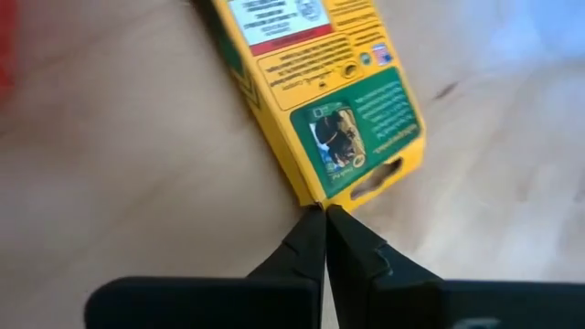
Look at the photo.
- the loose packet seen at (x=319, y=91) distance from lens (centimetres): 10.6
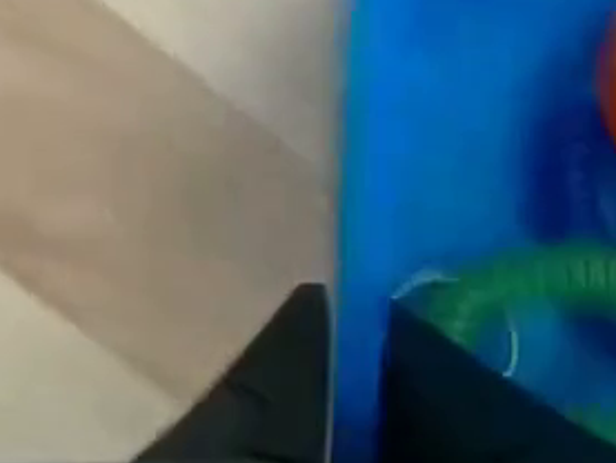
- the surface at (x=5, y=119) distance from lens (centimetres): 12.2
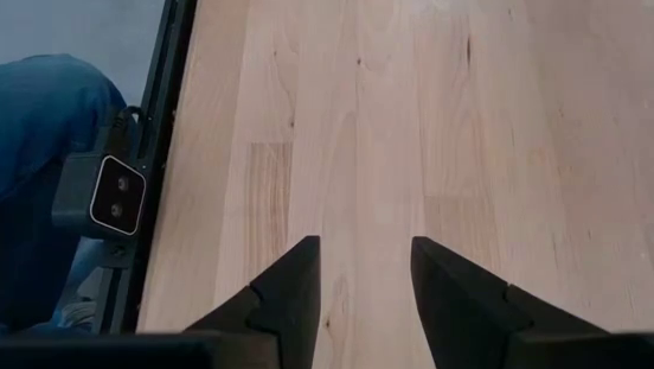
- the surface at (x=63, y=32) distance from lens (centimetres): 41.3
